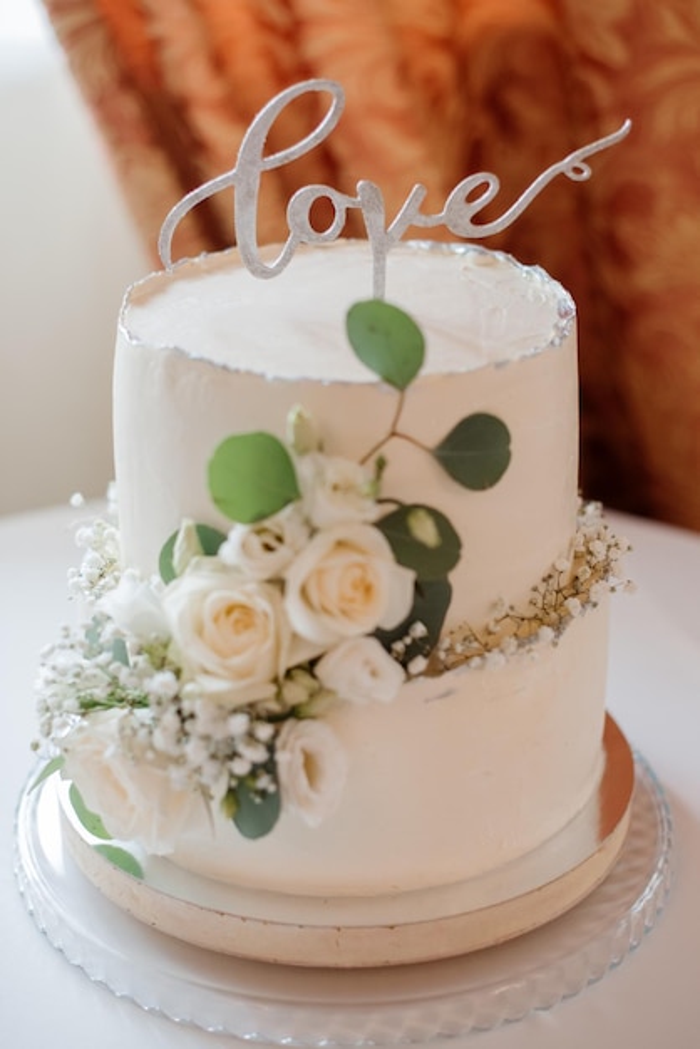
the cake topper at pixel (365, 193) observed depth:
34.6 inches
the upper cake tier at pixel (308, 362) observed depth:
33.6 inches
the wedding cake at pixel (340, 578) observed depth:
32.2 inches
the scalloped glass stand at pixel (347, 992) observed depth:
34.8 inches
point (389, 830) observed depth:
34.7 inches
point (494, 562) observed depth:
34.2 inches
